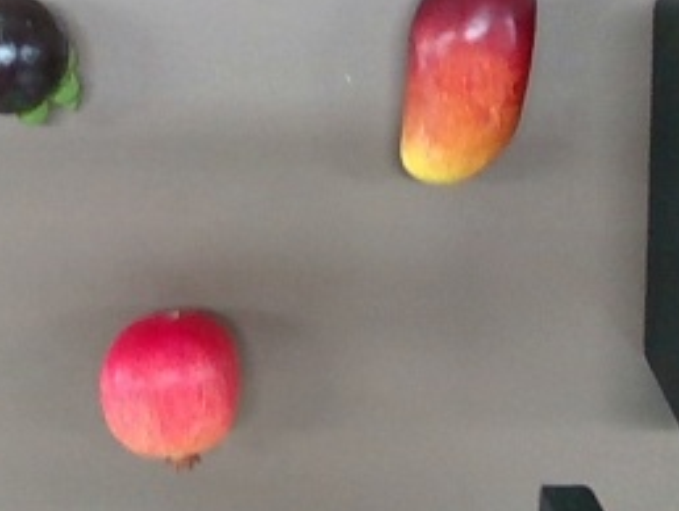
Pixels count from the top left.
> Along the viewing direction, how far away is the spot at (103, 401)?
approximately 54.9 centimeters
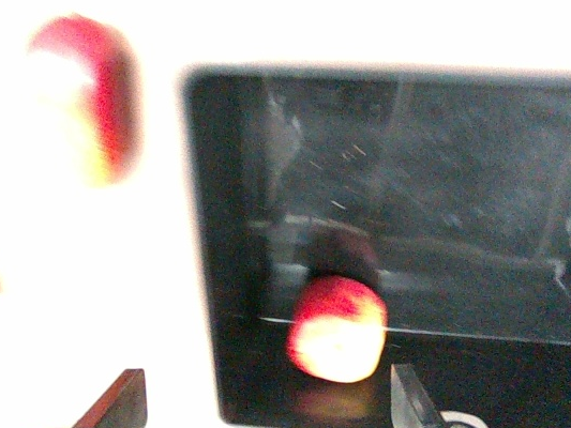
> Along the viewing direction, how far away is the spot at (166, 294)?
approximately 36.6 centimeters
